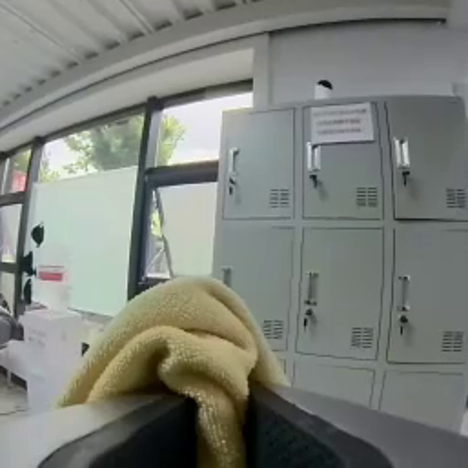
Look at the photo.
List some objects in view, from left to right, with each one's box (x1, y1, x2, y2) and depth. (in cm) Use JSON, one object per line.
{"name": "gray metal locker", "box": [215, 228, 293, 351], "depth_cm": 95.7}
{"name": "gray metal locker", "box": [219, 109, 295, 220], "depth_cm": 99.2}
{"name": "gray metal locker", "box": [293, 359, 375, 406], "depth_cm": 78.6}
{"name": "gray metal locker", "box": [297, 228, 382, 361], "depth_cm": 84.6}
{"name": "gray metal locker", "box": [302, 104, 382, 220], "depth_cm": 87.4}
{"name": "white paper sign", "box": [310, 104, 375, 146], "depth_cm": 88.6}
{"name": "gray metal locker", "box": [379, 371, 466, 432], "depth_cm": 68.2}

